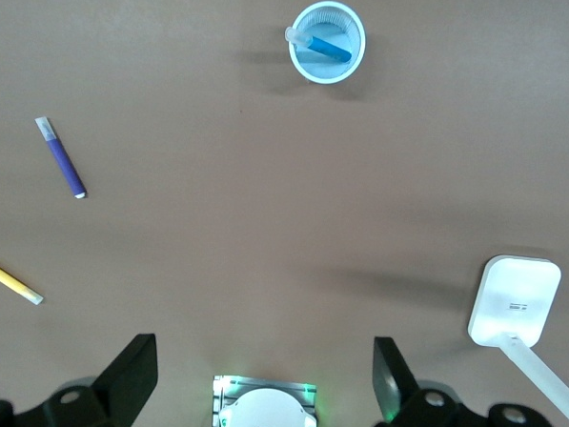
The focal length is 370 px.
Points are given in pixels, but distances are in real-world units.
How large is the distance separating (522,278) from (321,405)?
431 mm

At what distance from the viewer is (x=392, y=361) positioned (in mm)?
125

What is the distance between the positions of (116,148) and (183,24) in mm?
214

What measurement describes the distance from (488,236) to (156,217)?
54.5cm

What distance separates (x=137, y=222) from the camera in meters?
0.619

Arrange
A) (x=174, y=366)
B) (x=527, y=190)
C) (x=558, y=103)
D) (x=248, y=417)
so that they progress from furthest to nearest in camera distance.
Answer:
(x=174, y=366)
(x=248, y=417)
(x=527, y=190)
(x=558, y=103)

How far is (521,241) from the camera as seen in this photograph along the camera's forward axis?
590 mm

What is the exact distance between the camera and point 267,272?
63.2 centimetres

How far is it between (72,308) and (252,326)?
32.9cm

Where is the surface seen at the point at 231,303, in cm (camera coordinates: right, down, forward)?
(-9.4, 15.9, 65.5)

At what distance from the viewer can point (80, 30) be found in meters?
0.534

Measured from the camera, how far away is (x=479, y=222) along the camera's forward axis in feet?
1.919

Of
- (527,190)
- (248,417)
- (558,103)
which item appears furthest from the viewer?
(248,417)

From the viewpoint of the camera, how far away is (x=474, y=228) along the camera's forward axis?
588 mm

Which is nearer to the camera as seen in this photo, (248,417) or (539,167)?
(539,167)

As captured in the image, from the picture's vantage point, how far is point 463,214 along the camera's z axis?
1.912 feet

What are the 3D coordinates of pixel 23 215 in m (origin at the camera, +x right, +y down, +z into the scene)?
(-0.441, 0.004, 0.628)

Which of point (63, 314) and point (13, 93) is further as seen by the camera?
point (63, 314)

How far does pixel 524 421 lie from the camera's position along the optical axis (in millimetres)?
91

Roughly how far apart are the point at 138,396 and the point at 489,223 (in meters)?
0.593

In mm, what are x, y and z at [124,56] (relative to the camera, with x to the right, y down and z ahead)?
(-235, -230, 542)

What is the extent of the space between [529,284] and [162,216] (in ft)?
2.008
